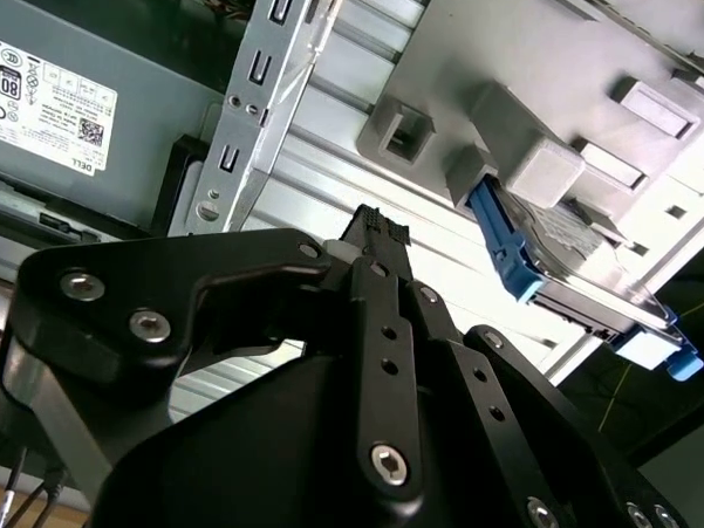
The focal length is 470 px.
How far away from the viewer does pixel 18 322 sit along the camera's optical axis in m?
0.068

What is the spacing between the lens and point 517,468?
0.236ft

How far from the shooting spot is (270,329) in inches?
4.28

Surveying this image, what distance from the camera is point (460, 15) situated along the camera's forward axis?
302 mm

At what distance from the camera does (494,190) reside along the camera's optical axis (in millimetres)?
309

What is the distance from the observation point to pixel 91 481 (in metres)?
0.063

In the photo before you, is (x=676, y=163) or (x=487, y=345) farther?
(x=676, y=163)

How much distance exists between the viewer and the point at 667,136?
332 mm

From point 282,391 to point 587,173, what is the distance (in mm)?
343

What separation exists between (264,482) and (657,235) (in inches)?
16.64

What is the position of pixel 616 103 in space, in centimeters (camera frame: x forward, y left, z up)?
(32.2, -18.5, 11.2)

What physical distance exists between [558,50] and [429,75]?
0.086 meters

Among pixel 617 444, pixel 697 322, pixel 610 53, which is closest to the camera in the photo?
pixel 610 53

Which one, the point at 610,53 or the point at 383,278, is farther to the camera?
the point at 610,53

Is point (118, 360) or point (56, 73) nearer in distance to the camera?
point (118, 360)

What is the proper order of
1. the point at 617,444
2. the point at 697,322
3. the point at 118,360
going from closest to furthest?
the point at 118,360 → the point at 697,322 → the point at 617,444

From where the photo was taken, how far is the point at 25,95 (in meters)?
0.190

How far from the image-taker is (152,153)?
0.201 metres

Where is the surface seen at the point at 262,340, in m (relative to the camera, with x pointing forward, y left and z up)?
(0.110, 0.021, -0.018)

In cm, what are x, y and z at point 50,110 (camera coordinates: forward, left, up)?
(19.3, 12.7, 6.5)

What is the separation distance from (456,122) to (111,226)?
240 millimetres

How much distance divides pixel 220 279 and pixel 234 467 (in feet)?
0.126

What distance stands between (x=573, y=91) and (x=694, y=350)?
0.605ft
